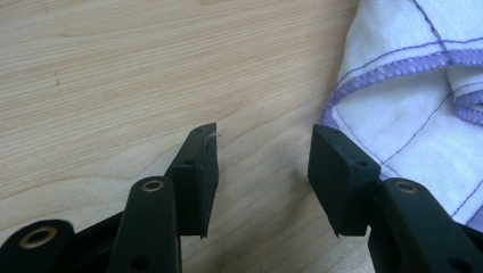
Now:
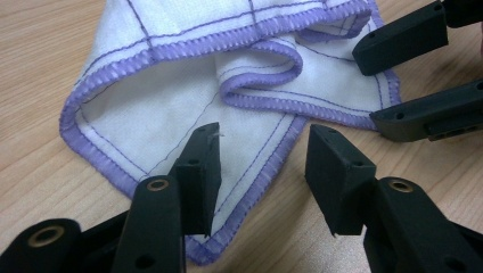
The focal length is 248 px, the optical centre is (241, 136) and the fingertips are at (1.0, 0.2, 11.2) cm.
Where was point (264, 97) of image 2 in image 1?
out of view
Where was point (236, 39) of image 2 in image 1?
out of view
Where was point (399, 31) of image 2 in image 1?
out of view
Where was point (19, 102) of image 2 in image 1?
[256, 75]
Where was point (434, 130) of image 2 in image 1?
out of view
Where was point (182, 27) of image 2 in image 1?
[468, 36]
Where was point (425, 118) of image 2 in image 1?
out of view
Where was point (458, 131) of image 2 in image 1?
out of view
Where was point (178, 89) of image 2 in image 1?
[410, 91]
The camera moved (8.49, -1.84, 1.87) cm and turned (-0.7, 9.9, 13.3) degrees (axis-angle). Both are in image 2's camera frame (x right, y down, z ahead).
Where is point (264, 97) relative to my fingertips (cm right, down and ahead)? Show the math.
In image 1: out of view, so can't triangulate
Depth by eye ≈ 11.9 cm
Right of the camera = (x - centre x) · depth / focal length = (264 - 241) · 11.9 / 248 = 1.1 cm
Down from the camera = (y - centre y) · depth / focal length = (97 - 136) · 11.9 / 248 = -1.9 cm
Offset = (right, down, depth) - fingertips = (1.1, -1.9, 11.9) - (1.0, 0.2, 11.2) = (0.1, -2.1, 0.7) cm
Is that point where the fingertips would close? maybe
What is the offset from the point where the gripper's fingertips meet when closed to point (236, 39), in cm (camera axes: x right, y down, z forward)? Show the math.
In image 1: out of view, so can't triangulate
Depth by eye ≈ 10.0 cm
Right of the camera = (x - centre x) · depth / focal length = (236 - 241) · 10.0 / 248 = -0.2 cm
Down from the camera = (y - centre y) · depth / focal length = (39 - 136) · 10.0 / 248 = -3.9 cm
Offset = (right, down, depth) - fingertips = (-0.2, -3.9, 10.0) - (1.0, 0.2, 11.2) = (-1.2, -4.1, -1.2) cm
Is that point where the fingertips would close? no
